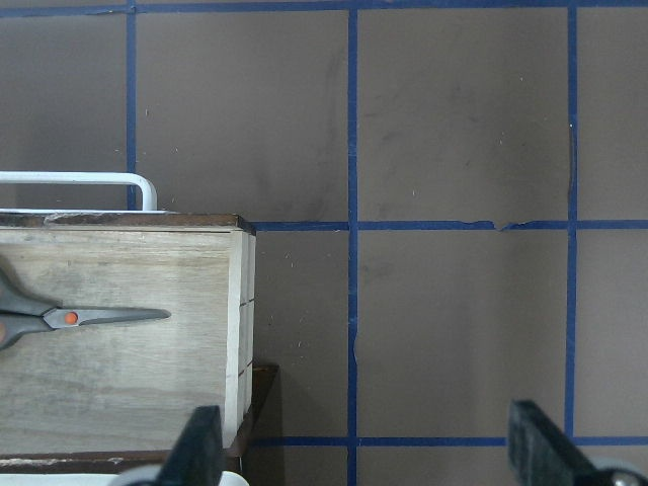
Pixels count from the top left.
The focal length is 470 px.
<question>how far till the fingertips are even with the handle at pixel (7, 176)
Use m.</question>
<answer>0.215</answer>
<question>Find the gripper displacement, left-right and up-down in the camera view, that aligns it with the handle at pixel (7, 176). Use m. Positive means right and up.</question>
<answer>-0.264, 0.089</answer>
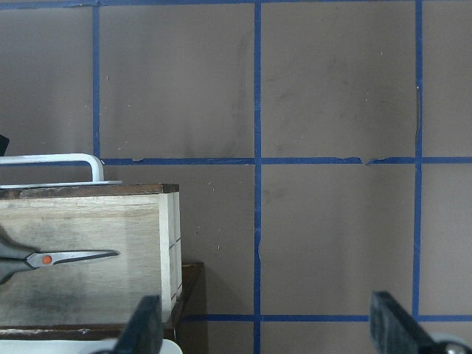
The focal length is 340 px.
<question>how far till the fingertips are even with the handle at pixel (94, 161)
Use m.</question>
<answer>0.257</answer>
<question>Find the gripper displacement, left-right and up-down in the camera view, that aligns it with the handle at pixel (94, 161). Use m. Use signs: + is right and up.</question>
<answer>-0.187, 0.051</answer>
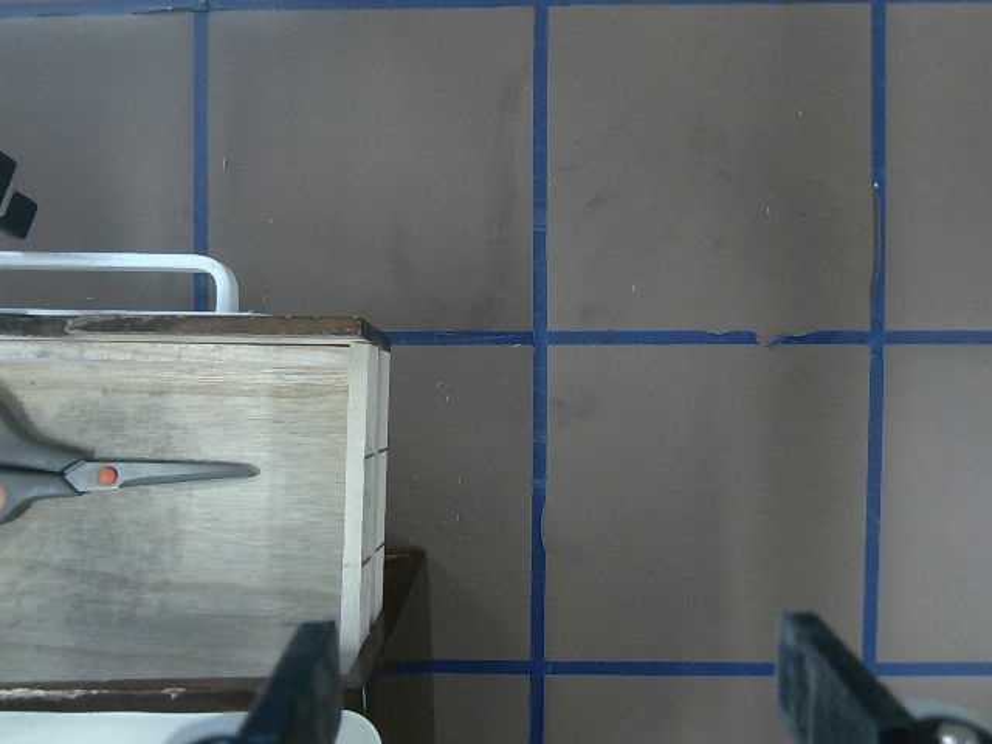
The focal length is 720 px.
<question>how far till the fingertips are even with the handle at pixel (11, 259)
Use m.</question>
<answer>0.227</answer>
<question>Find the gripper displacement, left-right and up-down in the camera view, that aligns it with the handle at pixel (11, 259). Use m. Positive means right and up.</question>
<answer>-0.272, 0.095</answer>
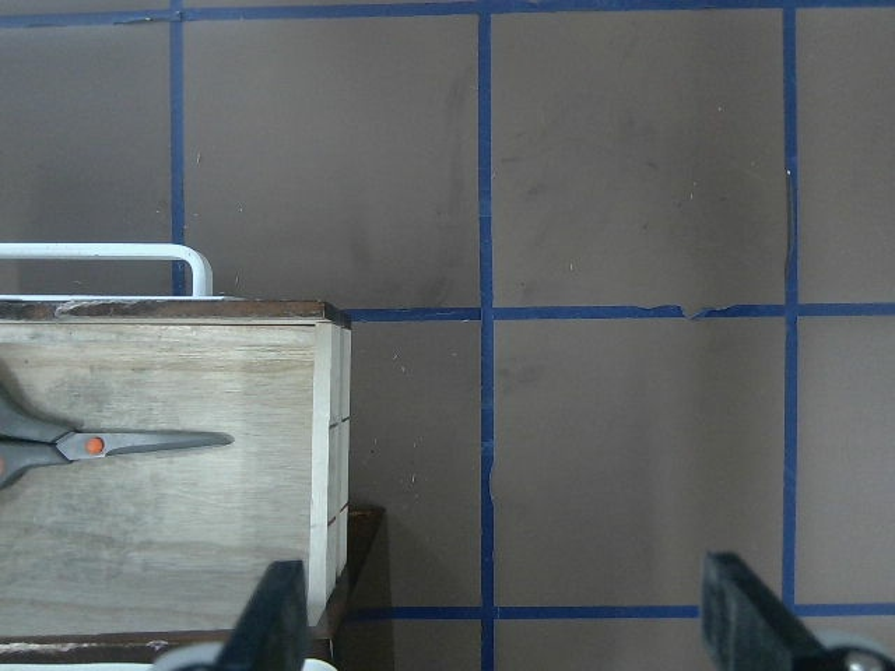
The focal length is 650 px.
<question>how far till the fingertips are even with the handle at pixel (10, 250)
Use m.</question>
<answer>0.214</answer>
<question>Find the gripper displacement, left-right and up-down in the camera view, that aligns it with the handle at pixel (10, 250). Use m. Positive means right and up.</question>
<answer>-0.264, 0.085</answer>
